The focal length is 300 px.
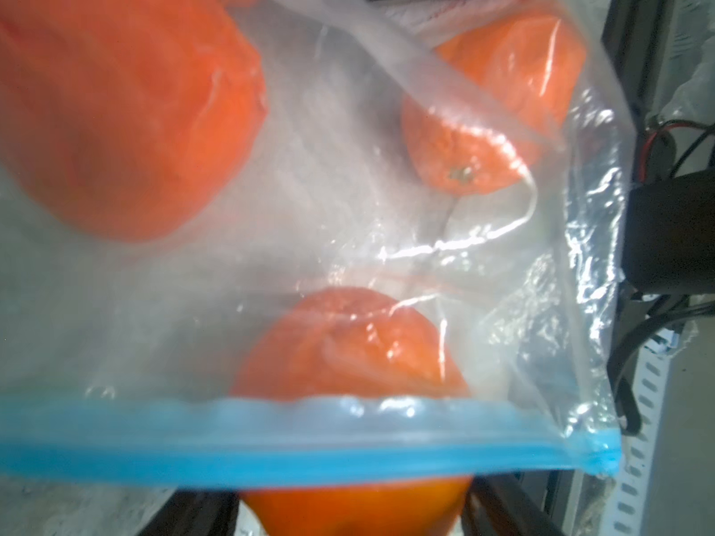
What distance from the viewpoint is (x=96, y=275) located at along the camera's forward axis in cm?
10.3

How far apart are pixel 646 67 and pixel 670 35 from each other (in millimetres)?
46

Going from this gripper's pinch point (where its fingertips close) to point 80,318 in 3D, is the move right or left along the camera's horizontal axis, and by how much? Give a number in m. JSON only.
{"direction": "left", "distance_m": 0.094}

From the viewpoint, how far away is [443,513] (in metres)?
0.068

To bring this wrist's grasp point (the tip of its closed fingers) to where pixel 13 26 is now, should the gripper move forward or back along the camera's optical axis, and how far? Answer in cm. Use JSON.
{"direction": "back", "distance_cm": 3.7}

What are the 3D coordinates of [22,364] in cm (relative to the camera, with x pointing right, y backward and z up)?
(-11.2, -9.5, -3.0)

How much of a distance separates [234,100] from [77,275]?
3.20 inches

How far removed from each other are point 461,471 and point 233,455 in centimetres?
6.2

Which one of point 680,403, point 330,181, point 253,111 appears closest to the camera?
point 253,111

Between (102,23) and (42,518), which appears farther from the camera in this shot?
(42,518)

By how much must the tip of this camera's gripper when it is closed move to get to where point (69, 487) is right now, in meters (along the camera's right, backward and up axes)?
(-0.094, -0.003, -0.019)

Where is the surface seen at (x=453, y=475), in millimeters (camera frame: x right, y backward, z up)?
(23, -73, -47)

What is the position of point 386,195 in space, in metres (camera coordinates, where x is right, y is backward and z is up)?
(0.011, -0.118, 0.027)

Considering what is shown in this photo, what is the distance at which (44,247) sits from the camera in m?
0.099

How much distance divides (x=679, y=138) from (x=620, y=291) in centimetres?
12.4

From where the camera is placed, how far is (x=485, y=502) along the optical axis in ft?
0.229

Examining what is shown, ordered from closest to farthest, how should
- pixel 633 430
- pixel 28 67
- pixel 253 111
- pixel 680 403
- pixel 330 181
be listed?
pixel 28 67, pixel 253 111, pixel 330 181, pixel 633 430, pixel 680 403

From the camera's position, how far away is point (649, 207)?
0.596ft

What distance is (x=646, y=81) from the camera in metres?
0.231

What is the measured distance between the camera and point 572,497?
0.580 feet

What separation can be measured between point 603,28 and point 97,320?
0.338 m

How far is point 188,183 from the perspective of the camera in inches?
3.26

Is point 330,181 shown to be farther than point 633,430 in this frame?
No

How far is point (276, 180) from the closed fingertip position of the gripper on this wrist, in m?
0.087

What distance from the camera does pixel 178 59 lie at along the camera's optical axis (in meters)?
0.071

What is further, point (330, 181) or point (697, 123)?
point (697, 123)

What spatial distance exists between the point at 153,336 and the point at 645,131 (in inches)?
12.31
